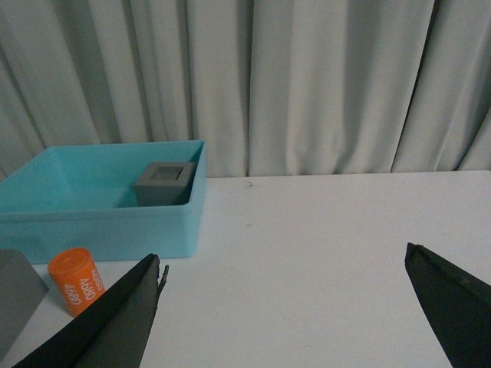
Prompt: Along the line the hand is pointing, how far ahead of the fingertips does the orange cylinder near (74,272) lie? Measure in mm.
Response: approximately 176 mm

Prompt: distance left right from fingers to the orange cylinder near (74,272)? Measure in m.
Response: left 0.206 m

